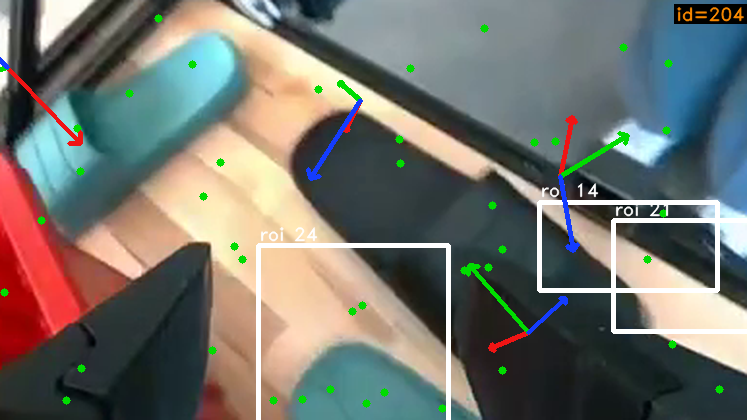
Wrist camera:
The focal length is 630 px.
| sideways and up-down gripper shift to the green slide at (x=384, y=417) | 5 centimeters right; 22 centimeters down |
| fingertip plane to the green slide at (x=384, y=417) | 21 centimeters |
